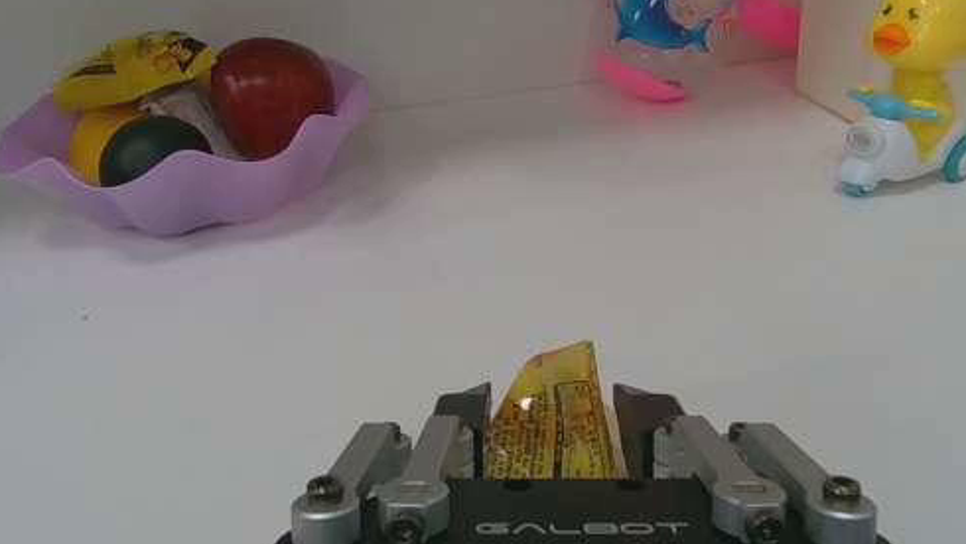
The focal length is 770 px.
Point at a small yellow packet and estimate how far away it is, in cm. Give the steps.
Pixel: (129, 69)
Endpoints: (54, 95), (203, 44)
Size in pixels = sqrt((203 - 54)^2 + (95 - 44)^2) = 157 px
True size ≈ 8.8 cm
Distance = focal length * true size / size in pixels = 770 * 8.8 / 157 = 43.2 cm
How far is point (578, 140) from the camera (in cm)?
53.6
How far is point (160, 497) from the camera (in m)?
0.266
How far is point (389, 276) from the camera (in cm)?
38.8
